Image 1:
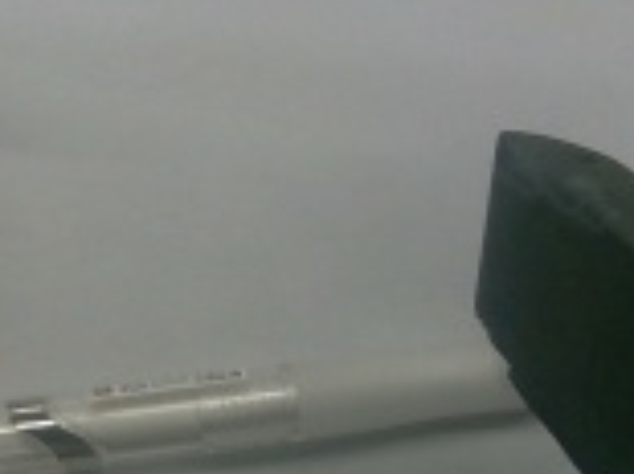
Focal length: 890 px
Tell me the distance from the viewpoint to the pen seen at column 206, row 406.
13.9 cm
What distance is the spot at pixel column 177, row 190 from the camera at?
16.2 cm
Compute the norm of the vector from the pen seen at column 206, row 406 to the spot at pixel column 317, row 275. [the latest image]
3.1 cm
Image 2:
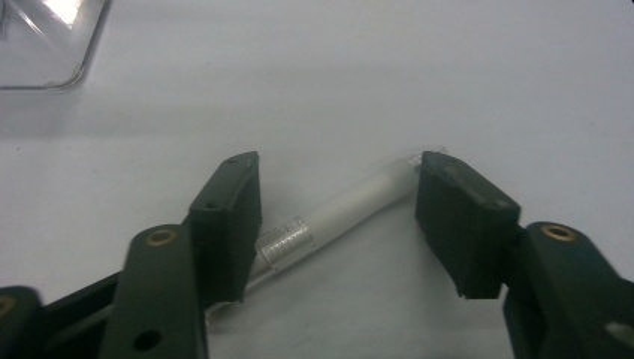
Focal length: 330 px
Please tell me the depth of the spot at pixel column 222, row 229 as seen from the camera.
6.8 cm
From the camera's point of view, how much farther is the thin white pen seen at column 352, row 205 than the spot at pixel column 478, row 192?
3.3 cm
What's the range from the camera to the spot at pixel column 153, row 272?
5.8 cm
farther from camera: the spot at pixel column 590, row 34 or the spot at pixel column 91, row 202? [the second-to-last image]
the spot at pixel column 590, row 34
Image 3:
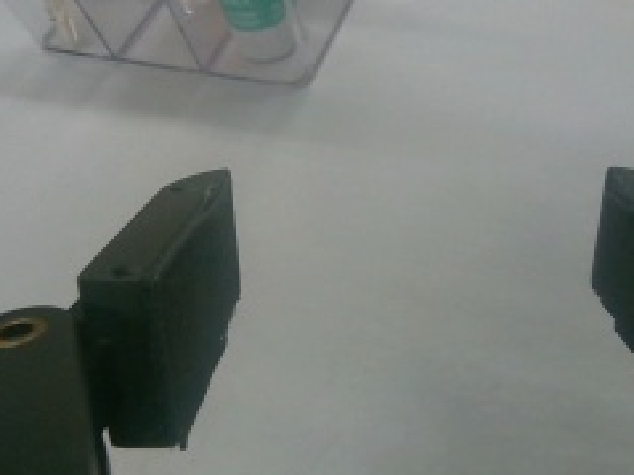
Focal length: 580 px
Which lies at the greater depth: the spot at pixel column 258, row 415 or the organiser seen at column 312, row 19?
the organiser seen at column 312, row 19
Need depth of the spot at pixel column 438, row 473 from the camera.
13.8 cm
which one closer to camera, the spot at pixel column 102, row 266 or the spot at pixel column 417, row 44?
the spot at pixel column 102, row 266
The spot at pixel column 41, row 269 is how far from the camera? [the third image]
19.4 cm
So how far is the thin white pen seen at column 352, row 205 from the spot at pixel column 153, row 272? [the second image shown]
6.2 cm
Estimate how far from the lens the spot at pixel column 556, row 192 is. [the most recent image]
16.9 cm
